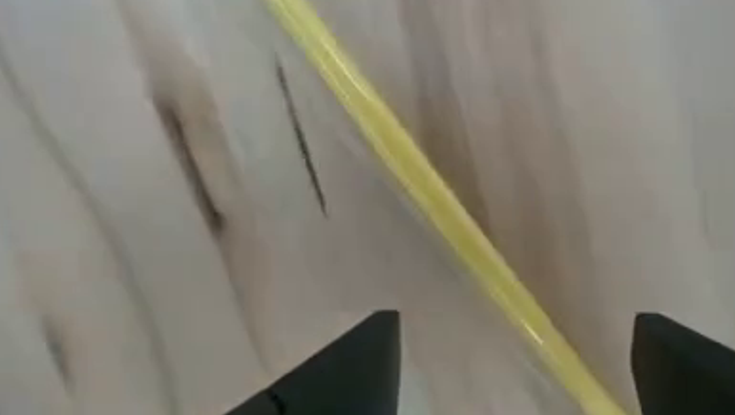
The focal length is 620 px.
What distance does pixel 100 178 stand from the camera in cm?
12.5

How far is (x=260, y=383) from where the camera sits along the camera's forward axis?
0.128 m

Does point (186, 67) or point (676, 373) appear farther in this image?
point (186, 67)

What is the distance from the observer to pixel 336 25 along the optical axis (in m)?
0.122

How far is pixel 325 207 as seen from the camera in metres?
0.125

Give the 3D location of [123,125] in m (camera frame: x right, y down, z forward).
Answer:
(-0.045, -0.015, 0.124)

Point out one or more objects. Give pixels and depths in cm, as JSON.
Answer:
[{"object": "thin yellow stick", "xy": [419, 188], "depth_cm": 12.4}]

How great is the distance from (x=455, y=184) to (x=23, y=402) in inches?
3.71

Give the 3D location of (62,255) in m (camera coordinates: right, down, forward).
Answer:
(-0.057, 0.009, 0.126)

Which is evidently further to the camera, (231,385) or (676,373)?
(231,385)

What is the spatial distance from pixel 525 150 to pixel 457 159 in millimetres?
14

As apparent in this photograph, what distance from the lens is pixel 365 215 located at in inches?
4.90

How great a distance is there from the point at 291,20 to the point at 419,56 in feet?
0.082

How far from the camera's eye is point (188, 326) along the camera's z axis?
0.127m

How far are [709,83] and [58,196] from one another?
130 mm

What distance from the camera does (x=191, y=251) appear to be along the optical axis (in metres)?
0.126

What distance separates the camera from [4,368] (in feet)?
0.422
